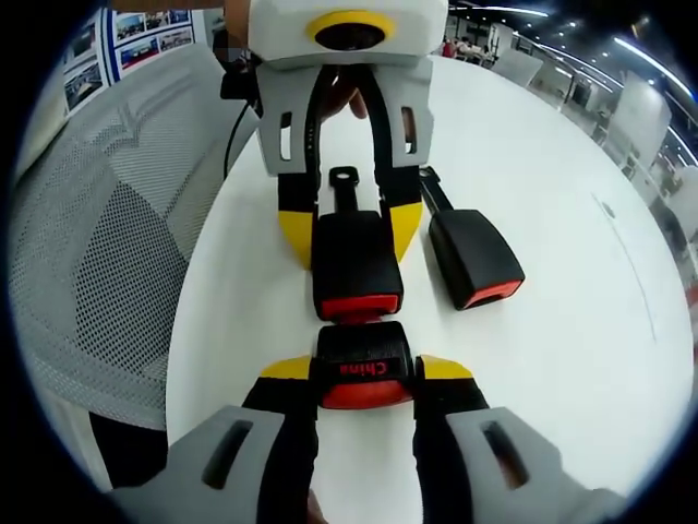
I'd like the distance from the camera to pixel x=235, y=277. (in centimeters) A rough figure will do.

17

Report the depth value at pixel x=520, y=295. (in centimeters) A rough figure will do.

16

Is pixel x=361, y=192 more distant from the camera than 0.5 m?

No.

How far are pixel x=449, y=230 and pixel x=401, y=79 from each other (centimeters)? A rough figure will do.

11

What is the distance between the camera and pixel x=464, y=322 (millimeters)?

152

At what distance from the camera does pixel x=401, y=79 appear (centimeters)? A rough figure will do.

9

